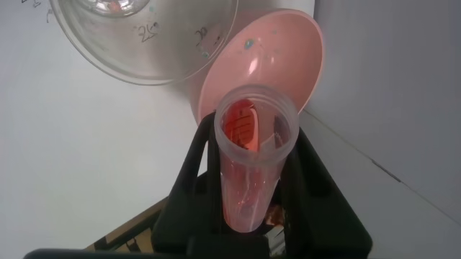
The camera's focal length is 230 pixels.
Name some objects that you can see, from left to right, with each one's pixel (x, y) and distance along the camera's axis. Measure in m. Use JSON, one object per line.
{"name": "clear glass bowl", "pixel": [153, 42], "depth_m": 0.214}
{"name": "pink bowl", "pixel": [280, 50], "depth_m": 0.266}

